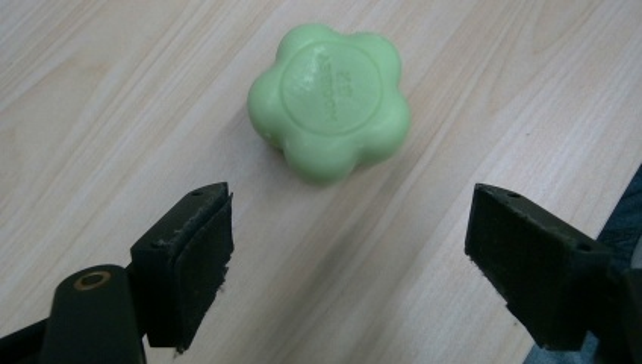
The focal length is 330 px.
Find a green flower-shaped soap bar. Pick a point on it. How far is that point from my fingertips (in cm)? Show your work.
Where the fingertips would meet: pixel (349, 204), depth ≈ 11.4 cm
Green flower-shaped soap bar: pixel (329, 105), depth ≈ 12.2 cm
Forward = object depth - fingertip depth = 12.2 - 11.4 = 0.8 cm
Right of the fingertips ≈ -0.7 cm
Down from the fingertips ≈ -3.6 cm
Total distance = sqrt(forward^2 + right^2 + down^2) = sqrt(0.8^2 + (-0.7)^2 + (-3.6)^2) = 3.8 cm
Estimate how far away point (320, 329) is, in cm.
14.3
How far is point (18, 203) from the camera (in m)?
0.155
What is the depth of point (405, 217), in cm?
15.0
